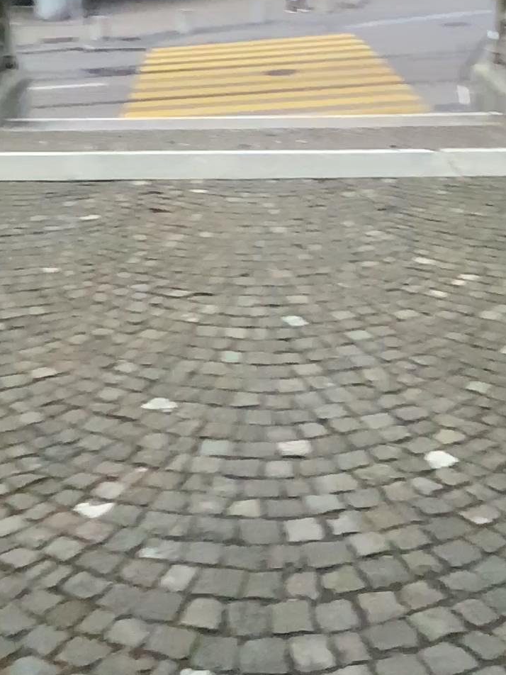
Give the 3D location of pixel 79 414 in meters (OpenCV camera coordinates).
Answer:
(-0.52, 0.23, 3.44)

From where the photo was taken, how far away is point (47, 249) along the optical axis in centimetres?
493

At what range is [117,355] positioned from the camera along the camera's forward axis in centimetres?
385

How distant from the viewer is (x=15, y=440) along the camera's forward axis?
10.8ft

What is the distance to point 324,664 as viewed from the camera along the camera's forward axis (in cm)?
237

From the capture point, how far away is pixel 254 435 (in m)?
3.30

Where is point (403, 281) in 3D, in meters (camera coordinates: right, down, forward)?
(0.61, -0.23, 4.55)

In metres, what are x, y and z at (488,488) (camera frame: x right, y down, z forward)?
(0.62, 0.39, 3.01)

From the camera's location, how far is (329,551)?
2745mm

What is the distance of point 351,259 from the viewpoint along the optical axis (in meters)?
4.80

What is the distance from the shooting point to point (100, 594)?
2.58 metres

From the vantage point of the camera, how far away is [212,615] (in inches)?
99.0
